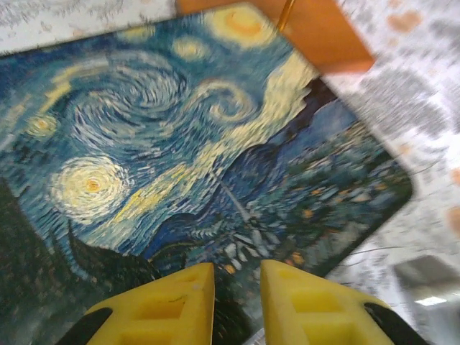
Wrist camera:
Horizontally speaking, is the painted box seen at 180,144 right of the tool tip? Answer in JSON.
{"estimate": false}
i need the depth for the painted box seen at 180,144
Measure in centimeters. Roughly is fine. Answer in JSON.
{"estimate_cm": 14}
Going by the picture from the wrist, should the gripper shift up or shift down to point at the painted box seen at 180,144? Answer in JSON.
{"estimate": "up"}
